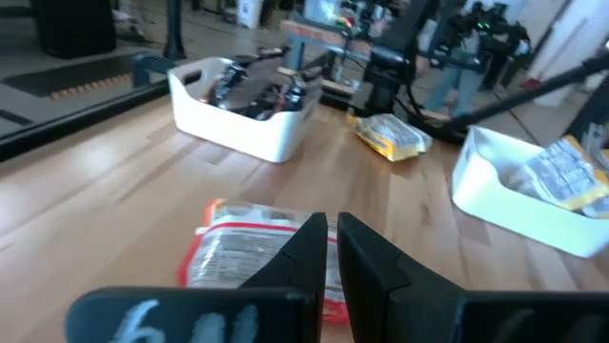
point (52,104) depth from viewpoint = 204.9cm
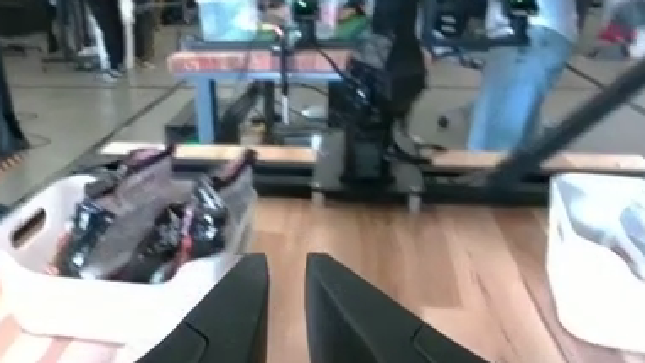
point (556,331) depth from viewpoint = 44.0cm
